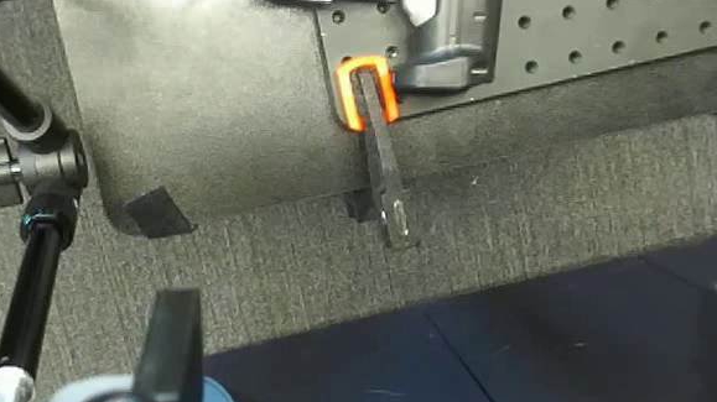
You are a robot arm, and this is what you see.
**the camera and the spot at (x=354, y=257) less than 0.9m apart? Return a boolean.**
false

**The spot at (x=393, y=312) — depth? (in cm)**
around 129.6cm

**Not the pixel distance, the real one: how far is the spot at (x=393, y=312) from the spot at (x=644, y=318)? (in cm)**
around 35.6cm

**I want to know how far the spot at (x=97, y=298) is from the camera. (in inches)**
around 51.0in

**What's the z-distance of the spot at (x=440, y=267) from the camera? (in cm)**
around 135.2cm

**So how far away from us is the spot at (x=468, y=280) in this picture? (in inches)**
around 53.7in

